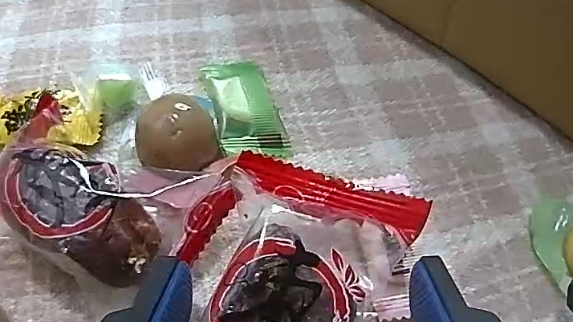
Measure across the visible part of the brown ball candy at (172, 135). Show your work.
Physical size ≈ 2.7 cm
Endpoints: (135, 146), (216, 123)
Apparent size = √((216 − 135)² + (146 − 123)²) = 84 px
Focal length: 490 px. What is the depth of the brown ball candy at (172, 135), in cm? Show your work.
Depth = focal length × physical size / apparent size = 490 × 2.7 / 84 = 15.8 cm
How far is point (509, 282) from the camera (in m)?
0.146
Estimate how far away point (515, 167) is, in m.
0.175
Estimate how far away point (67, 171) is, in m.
0.117
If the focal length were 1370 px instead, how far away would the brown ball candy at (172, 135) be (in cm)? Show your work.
Depth = focal length × physical size / apparent size = 1370 × 2.7 / 84 = 44.0 cm
